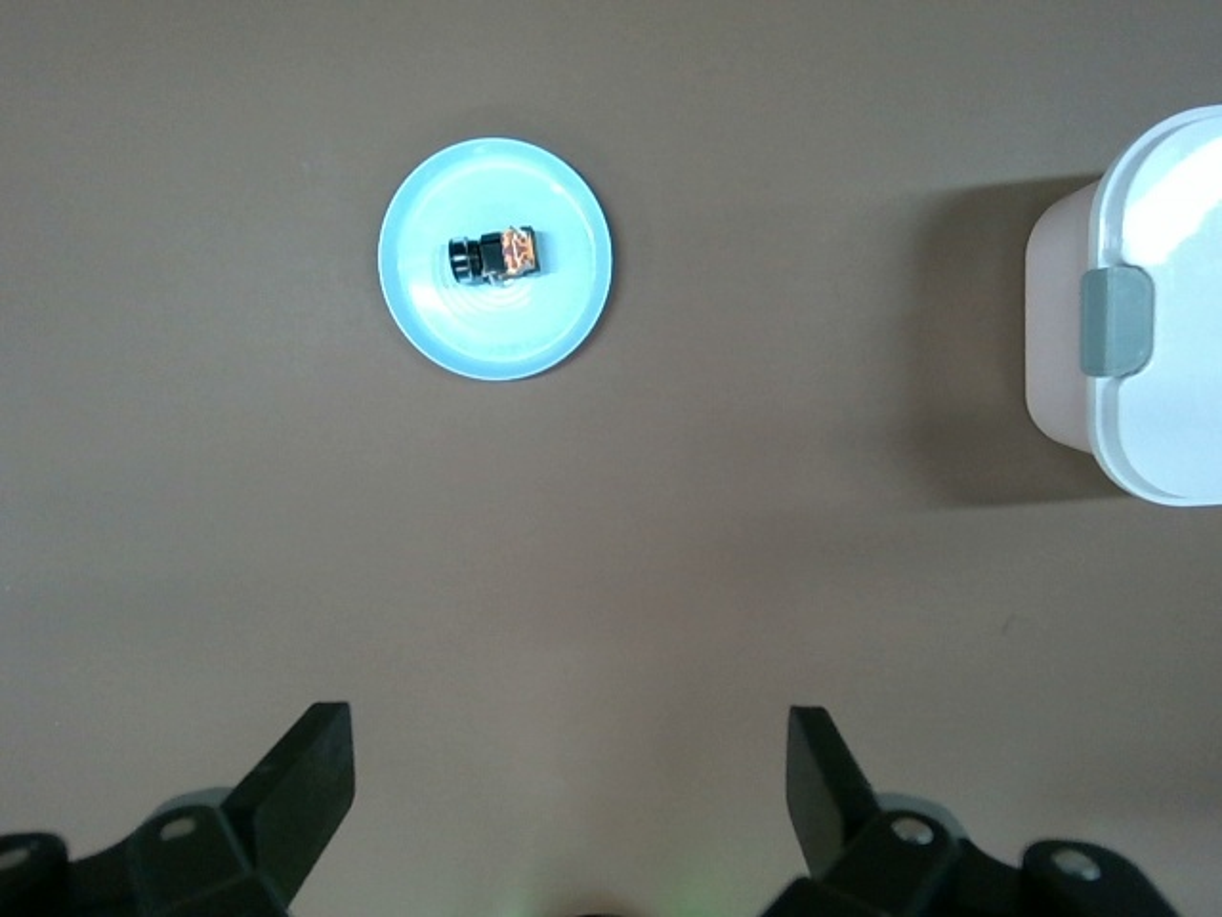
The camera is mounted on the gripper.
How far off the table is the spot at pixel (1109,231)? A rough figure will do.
150 millimetres

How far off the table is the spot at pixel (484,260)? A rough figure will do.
27 millimetres

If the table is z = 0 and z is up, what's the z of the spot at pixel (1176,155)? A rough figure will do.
155 millimetres

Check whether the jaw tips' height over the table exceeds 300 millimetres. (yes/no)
yes

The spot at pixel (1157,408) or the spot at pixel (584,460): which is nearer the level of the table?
the spot at pixel (584,460)

